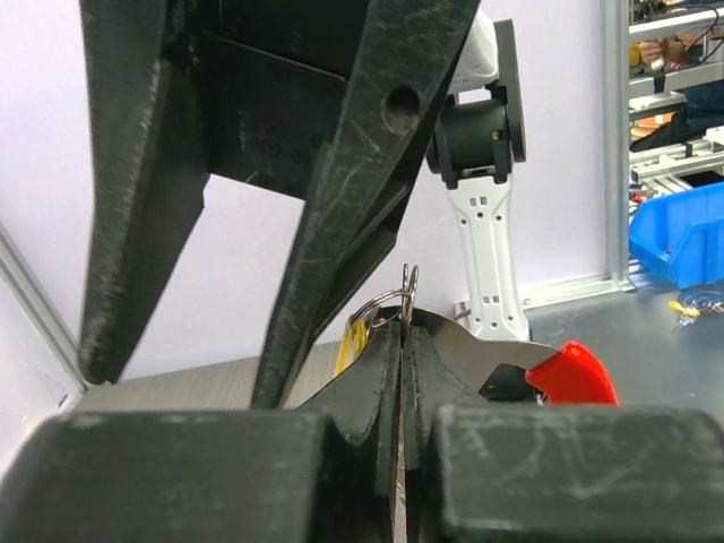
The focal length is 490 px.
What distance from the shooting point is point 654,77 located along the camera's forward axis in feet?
2.597

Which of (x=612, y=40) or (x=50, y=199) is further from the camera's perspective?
(x=50, y=199)

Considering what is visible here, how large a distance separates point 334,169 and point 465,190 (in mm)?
371

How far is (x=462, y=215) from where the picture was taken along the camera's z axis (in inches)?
18.57

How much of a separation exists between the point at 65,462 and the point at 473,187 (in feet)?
1.478

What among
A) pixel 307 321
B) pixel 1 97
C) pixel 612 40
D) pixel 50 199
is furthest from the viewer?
pixel 50 199

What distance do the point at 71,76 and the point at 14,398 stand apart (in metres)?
0.526

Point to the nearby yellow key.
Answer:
(351, 339)

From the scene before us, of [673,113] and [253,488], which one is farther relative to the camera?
[673,113]

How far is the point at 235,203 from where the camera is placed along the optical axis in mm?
816

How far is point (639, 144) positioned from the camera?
1.394m

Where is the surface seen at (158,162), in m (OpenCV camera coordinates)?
(-0.045, -0.025, 0.115)

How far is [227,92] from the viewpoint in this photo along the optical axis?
0.459ft

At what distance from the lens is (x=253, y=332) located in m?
0.931

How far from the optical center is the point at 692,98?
4.512ft

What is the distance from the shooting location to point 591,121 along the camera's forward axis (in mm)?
728

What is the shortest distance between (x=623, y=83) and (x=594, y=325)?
0.367 meters

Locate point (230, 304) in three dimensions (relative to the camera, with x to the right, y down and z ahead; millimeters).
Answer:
(-234, 60, 904)
